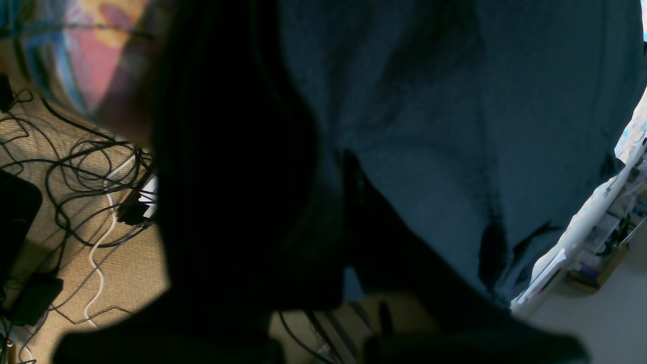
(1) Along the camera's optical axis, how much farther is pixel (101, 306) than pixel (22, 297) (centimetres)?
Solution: 18.7
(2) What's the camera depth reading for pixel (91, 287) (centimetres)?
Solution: 87.7
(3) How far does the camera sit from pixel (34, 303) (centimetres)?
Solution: 75.9
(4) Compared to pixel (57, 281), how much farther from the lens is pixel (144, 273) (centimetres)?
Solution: 14.5
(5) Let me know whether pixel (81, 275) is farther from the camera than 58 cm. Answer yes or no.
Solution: yes
